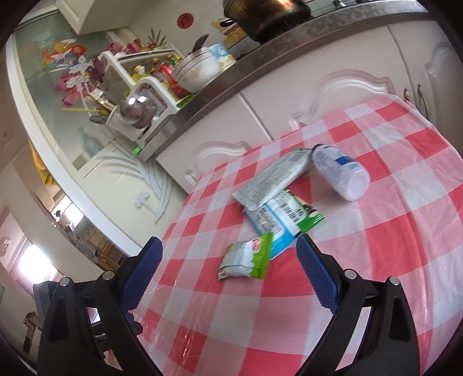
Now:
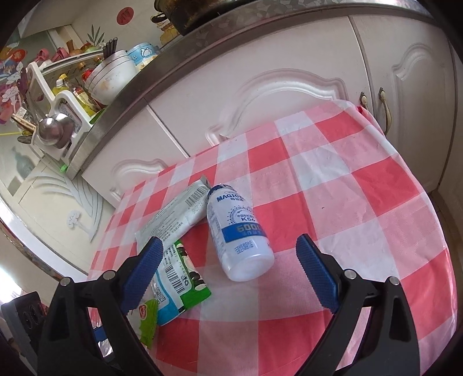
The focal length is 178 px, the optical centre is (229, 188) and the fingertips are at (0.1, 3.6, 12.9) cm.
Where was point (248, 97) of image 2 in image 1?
[323, 91]
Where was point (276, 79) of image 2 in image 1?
[343, 77]
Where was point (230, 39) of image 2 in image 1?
[308, 44]
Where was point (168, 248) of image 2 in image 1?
[277, 193]
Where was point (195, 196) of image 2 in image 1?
[298, 155]
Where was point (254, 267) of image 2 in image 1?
[358, 186]
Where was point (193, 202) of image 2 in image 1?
[297, 159]
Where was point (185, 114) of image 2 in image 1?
[272, 102]
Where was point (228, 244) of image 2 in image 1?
[343, 165]
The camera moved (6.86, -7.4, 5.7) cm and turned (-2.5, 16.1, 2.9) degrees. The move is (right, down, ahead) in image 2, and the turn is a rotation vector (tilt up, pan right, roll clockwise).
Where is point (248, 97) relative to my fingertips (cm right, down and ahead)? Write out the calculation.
Match in image 1: (323, 91)
Lens distortion: too large to triangulate
Estimated depth: about 27.8 cm
Right of the camera: about 3.3 cm
Down from the camera: about -15.8 cm
From the fingertips = (right, down, depth) - fingertips = (3.3, -15.8, 27.8) - (0.1, 3.6, 12.9) = (3.2, -19.4, 14.9) cm
If I closed now, would that point be between the fingertips? no
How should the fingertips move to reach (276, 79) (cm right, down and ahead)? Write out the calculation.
Match in image 1: (343, 77)
Lens distortion: too large to triangulate
Estimated depth: about 24.8 cm
Right of the camera: about 8.0 cm
Down from the camera: about -18.2 cm
From the fingertips = (right, down, depth) - fingertips = (8.0, -18.2, 24.8) - (0.1, 3.6, 12.9) = (7.9, -21.8, 11.9) cm
If I closed now, would that point be between the fingertips? no
